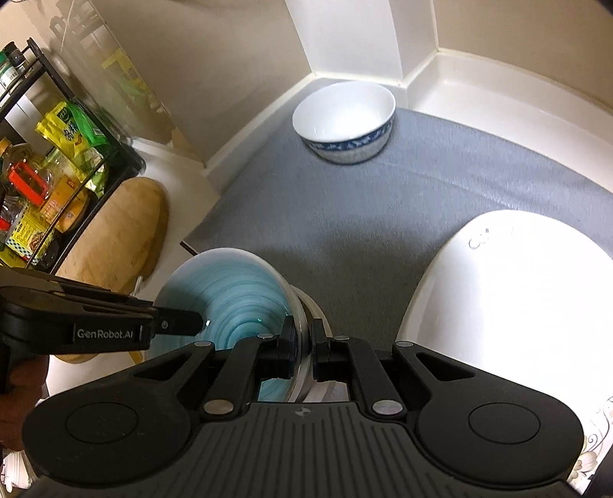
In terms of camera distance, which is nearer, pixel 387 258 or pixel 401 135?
pixel 387 258

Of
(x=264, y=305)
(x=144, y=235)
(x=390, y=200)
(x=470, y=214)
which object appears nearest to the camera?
(x=264, y=305)

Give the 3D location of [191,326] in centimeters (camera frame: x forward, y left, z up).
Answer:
(17.0, 7.1, -4.7)

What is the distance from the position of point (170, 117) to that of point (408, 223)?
0.274 meters

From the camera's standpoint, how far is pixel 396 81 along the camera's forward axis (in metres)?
0.318

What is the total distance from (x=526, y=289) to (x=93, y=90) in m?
0.705

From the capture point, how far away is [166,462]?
36 mm

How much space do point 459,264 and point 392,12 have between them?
0.953 ft

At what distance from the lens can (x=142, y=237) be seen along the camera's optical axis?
0.361m

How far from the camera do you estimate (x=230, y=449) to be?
0.139 feet

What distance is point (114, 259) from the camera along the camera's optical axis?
362mm

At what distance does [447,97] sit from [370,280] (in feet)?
1.058

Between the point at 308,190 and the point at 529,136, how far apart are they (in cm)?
31.1

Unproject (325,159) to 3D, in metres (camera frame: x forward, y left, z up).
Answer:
(0.339, -0.028, 0.114)

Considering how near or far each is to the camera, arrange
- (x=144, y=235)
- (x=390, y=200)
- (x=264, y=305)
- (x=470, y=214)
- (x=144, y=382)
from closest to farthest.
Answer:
1. (x=144, y=382)
2. (x=264, y=305)
3. (x=470, y=214)
4. (x=390, y=200)
5. (x=144, y=235)

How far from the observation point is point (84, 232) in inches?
17.59

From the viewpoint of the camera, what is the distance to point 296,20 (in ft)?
0.998

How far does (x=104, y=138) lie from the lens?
0.410 m

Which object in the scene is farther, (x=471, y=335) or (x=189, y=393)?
(x=471, y=335)

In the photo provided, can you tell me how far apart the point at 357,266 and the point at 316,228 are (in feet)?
0.215

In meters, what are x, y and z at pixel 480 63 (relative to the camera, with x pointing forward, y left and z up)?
(0.307, -0.275, 0.294)

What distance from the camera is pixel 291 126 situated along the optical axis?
0.378m

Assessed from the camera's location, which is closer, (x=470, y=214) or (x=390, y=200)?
(x=470, y=214)
